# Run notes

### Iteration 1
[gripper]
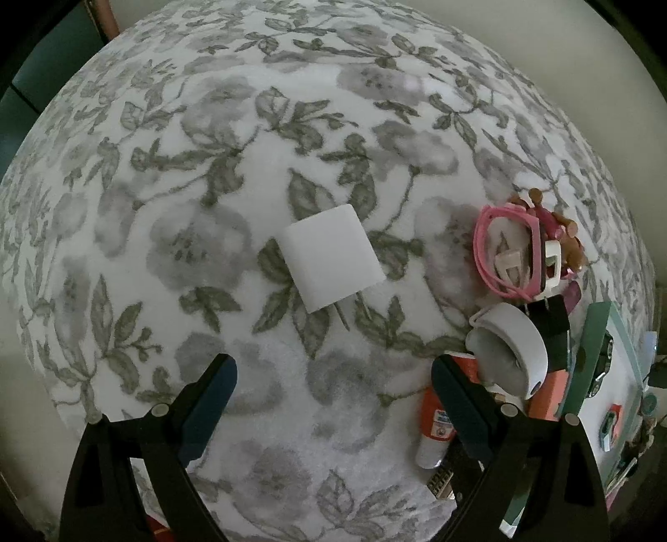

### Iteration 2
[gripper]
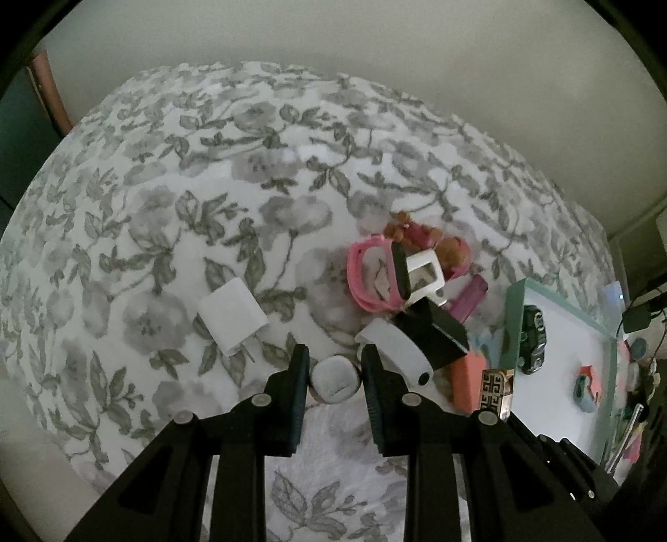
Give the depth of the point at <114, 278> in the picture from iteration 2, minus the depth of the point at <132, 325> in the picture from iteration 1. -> 5.8 centimeters
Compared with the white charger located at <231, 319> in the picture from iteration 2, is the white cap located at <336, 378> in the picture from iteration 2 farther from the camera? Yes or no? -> no
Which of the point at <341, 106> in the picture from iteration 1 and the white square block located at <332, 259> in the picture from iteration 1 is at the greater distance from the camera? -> the point at <341, 106> in the picture from iteration 1
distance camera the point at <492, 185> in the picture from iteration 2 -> 28.1 centimeters
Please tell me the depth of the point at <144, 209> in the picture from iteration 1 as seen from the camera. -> 13.2 centimeters
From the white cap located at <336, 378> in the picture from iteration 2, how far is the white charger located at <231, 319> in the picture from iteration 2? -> 9.4 centimeters
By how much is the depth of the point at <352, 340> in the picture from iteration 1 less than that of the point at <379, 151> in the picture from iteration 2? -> 13.0 centimeters
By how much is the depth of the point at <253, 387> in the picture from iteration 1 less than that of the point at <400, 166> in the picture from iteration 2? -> 13.4 centimeters
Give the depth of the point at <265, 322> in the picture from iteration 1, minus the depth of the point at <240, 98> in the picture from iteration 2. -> -15.2 centimeters
